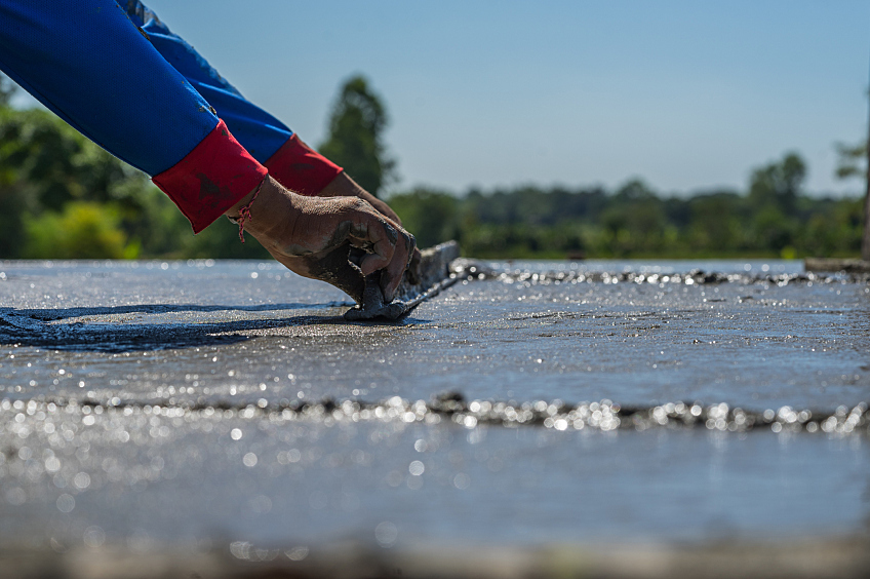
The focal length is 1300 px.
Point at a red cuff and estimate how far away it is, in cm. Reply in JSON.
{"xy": [211, 178], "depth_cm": 118.7}
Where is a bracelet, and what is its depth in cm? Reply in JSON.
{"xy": [245, 213], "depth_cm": 120.5}
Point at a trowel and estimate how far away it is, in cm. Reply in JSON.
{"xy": [409, 285], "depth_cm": 148.2}
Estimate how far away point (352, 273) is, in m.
1.269
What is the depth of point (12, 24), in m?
1.143
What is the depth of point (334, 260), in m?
1.254
